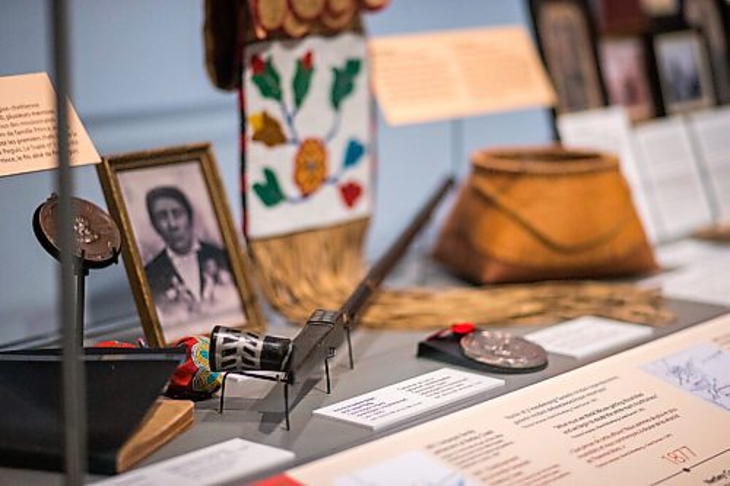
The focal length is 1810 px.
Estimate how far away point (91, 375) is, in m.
1.472
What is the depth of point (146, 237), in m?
1.686
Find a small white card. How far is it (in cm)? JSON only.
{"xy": [206, 466], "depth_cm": 140.7}
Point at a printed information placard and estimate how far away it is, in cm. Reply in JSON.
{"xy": [409, 399], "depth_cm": 156.0}
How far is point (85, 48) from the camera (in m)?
1.869
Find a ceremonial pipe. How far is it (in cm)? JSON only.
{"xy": [348, 313], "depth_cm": 168.9}
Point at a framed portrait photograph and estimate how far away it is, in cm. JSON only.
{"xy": [178, 243], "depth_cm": 172.0}
